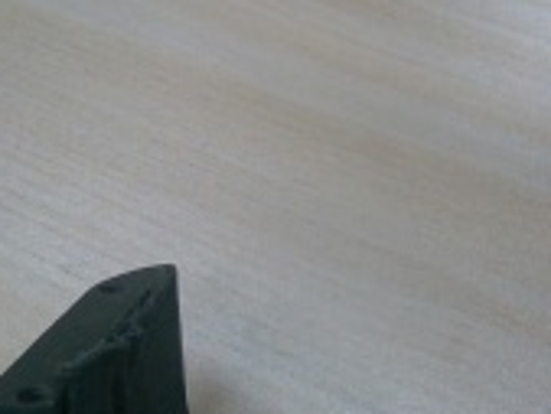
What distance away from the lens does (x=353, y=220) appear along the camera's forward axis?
121 mm

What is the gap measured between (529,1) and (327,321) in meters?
0.082

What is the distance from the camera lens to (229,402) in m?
0.106

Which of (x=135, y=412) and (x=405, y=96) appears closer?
(x=135, y=412)

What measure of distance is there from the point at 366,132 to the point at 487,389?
0.052 meters

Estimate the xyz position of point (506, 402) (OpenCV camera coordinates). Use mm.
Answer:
(34, 29, 100)

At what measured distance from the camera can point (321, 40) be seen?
0.145 metres

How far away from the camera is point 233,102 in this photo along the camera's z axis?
0.138 meters

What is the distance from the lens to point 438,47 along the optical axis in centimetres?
14.0

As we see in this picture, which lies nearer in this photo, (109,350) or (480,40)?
(109,350)

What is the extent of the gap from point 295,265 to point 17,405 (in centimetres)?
6.1

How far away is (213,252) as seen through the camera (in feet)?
0.396

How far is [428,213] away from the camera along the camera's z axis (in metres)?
0.120

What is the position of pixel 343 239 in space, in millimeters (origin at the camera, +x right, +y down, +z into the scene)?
(12, 6, 119)

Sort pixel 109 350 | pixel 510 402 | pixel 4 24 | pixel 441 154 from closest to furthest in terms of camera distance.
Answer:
pixel 109 350
pixel 510 402
pixel 441 154
pixel 4 24

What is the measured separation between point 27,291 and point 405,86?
0.077 metres

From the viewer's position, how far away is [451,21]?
144mm

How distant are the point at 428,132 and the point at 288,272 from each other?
0.038 meters

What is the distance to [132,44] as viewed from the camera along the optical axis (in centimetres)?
15.0

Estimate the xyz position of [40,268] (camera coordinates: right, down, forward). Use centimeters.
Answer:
(-3.9, 1.1, 12.3)

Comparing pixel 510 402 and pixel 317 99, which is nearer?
pixel 510 402

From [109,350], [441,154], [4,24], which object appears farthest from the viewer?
[4,24]

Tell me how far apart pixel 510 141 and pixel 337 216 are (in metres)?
0.035
